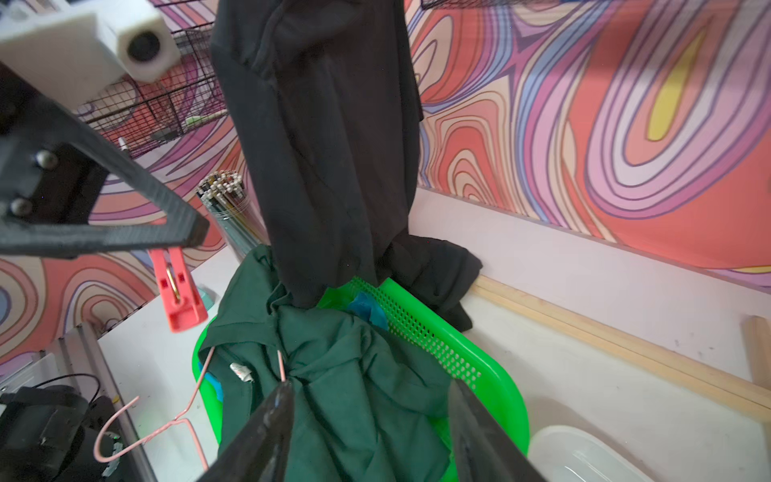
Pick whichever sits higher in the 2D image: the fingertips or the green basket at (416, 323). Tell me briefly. In the 2D image, the green basket at (416, 323) appears higher than the fingertips.
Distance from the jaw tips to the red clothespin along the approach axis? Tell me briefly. Close to 45 millimeters.
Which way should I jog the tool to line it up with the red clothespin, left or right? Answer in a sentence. Pretty sure it's left.
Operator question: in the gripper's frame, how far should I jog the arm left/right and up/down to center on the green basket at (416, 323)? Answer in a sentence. You'd move 58 millimeters to the right and 174 millimeters down.
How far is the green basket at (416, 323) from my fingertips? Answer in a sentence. I'd put it at 288 millimeters.
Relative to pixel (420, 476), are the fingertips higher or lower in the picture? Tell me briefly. The fingertips are higher in the picture.
